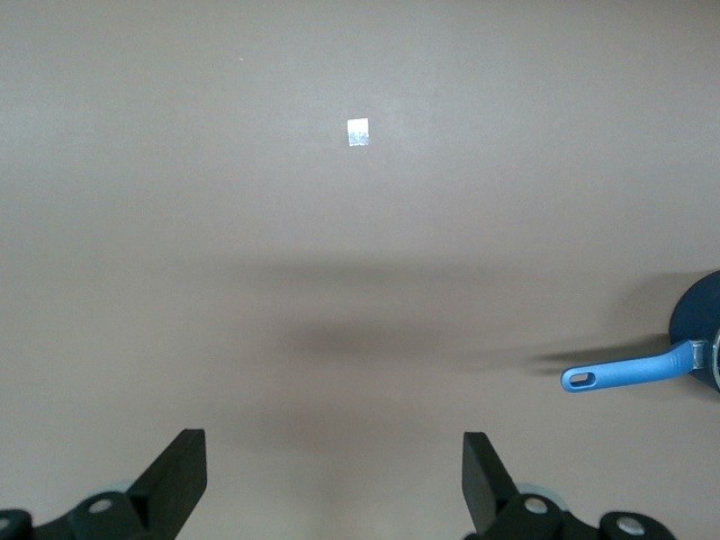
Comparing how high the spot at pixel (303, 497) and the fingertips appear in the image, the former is lower.
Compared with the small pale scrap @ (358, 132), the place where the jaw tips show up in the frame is lower.
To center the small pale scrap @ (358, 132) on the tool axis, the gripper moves 0.1 in to the right and 7.9 in up.
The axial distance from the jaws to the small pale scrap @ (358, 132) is 14.9 in.
